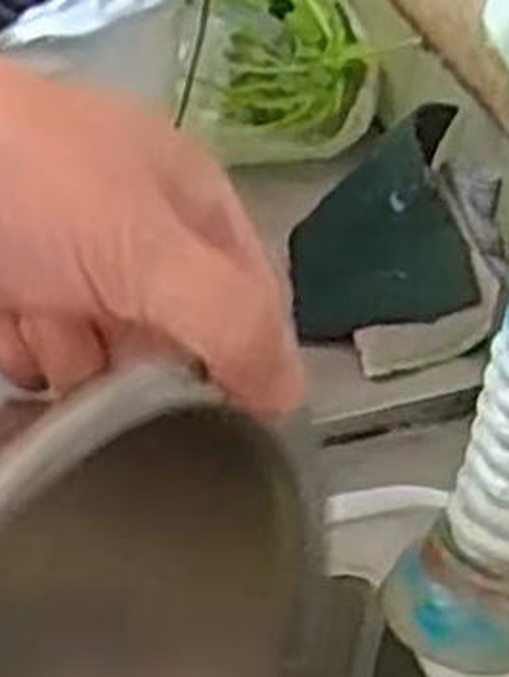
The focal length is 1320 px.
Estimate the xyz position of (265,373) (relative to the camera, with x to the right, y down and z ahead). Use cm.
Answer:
(0.2, 0.8, 29.5)

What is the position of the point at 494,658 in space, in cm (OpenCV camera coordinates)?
(5.9, 7.9, 31.5)

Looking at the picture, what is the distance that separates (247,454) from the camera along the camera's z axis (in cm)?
35.5

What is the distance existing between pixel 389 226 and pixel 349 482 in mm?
142

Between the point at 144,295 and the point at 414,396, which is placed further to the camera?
the point at 414,396

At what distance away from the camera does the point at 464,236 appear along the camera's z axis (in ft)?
2.284

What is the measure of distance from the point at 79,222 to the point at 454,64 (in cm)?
51.1

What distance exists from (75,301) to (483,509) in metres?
0.103

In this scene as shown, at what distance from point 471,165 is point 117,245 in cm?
45.2

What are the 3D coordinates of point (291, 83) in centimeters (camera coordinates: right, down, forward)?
(2.3, -15.1, 82.1)

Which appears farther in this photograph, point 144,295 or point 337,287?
point 337,287

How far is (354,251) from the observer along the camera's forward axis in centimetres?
69.2

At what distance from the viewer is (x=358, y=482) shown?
63.7 centimetres

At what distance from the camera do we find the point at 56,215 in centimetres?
27.9

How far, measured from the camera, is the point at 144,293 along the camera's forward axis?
0.936ft

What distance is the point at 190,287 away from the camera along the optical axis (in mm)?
289

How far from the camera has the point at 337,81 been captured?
818 mm

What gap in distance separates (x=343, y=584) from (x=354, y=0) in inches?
15.68

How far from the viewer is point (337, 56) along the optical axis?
0.826 metres

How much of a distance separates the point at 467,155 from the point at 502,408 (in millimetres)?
443
